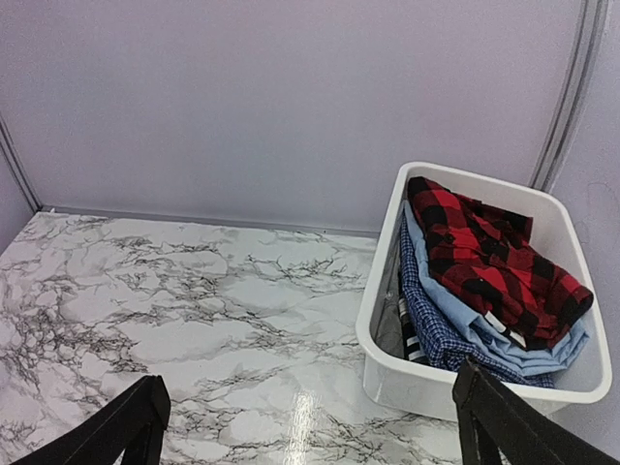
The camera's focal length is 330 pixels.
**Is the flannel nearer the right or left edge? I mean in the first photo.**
Right

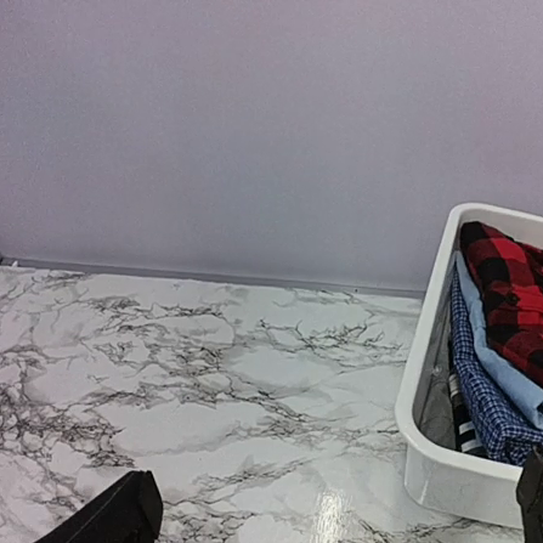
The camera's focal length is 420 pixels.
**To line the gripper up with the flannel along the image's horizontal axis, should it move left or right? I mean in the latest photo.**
Right

